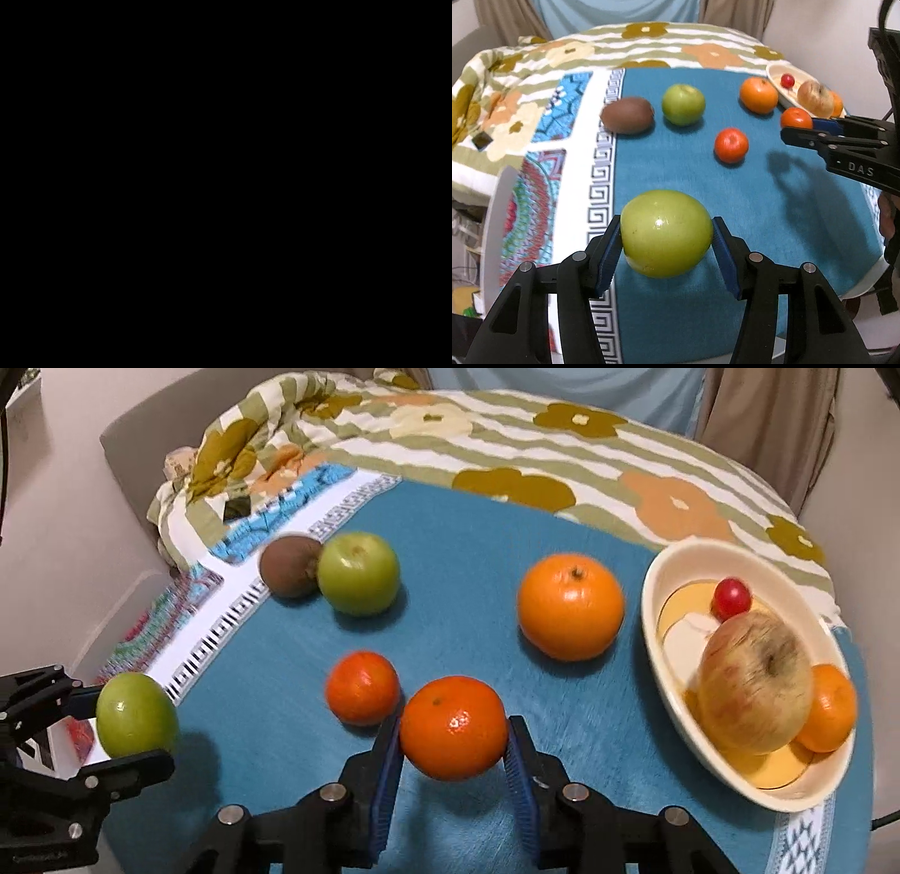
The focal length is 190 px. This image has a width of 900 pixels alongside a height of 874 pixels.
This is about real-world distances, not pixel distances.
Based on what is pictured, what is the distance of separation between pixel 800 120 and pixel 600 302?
25.2cm

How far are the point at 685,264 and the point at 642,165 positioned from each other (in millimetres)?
135

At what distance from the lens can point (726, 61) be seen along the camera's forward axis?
2.305 ft

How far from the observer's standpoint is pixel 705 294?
5.72 inches

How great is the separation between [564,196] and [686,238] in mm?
151

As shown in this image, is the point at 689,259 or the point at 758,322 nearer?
the point at 758,322

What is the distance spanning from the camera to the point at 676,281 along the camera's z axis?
15.0 cm

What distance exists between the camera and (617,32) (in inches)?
31.83

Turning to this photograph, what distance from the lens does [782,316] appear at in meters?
0.131

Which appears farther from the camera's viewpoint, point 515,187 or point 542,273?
point 515,187

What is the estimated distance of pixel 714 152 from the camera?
219 millimetres

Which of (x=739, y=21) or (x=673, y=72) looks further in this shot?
(x=739, y=21)

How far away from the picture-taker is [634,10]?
37.93 inches

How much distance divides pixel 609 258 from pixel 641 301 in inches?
3.61

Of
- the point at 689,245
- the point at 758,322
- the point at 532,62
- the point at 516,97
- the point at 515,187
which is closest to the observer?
the point at 758,322

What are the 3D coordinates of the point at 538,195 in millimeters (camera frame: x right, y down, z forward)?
(-153, 17, 173)

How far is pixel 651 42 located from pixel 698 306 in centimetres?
98.9

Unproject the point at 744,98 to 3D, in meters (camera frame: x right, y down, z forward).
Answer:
(0.102, -0.120, 0.248)

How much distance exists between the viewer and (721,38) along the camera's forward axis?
822mm

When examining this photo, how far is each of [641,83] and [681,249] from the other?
280mm

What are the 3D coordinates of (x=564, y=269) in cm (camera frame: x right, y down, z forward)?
(-4.4, 3.6, 6.0)

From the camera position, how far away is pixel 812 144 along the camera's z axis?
13.7 centimetres

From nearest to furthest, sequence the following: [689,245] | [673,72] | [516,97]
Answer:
[689,245] < [673,72] < [516,97]
